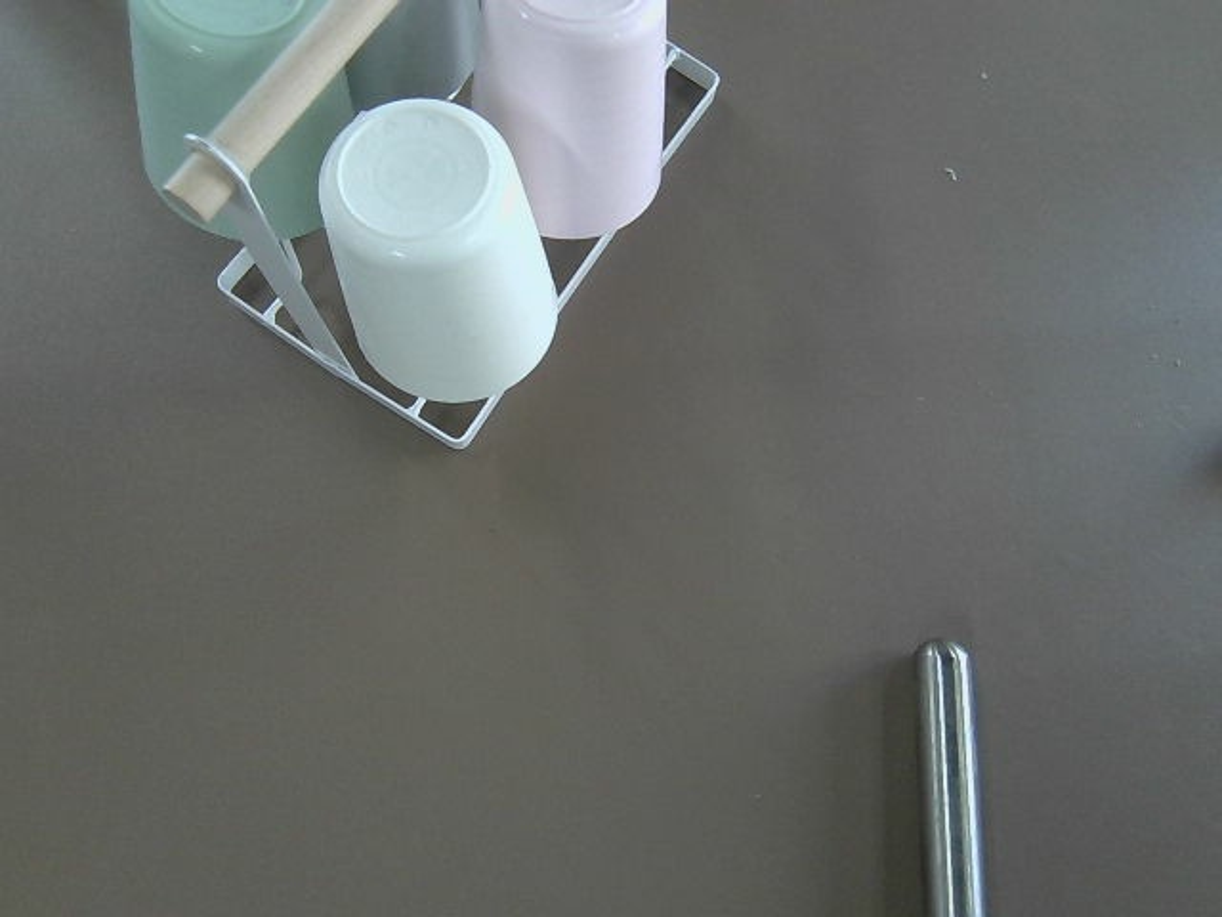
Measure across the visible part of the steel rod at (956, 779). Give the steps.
True size: about 2.3 cm
Endpoints: (921, 781), (978, 778)
Apparent size = sqrt((978 - 921)^2 + (781 - 778)^2) = 57 px
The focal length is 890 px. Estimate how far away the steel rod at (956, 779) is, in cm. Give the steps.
Distance = focal length * true size / apparent size = 890 * 2.3 / 57 = 35.9 cm
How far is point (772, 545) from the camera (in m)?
0.407
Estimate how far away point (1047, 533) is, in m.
0.420
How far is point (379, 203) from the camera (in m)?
0.252
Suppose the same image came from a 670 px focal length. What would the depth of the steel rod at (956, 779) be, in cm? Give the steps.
Distance = focal length * true size / apparent size = 670 * 2.3 / 57 = 27.0 cm
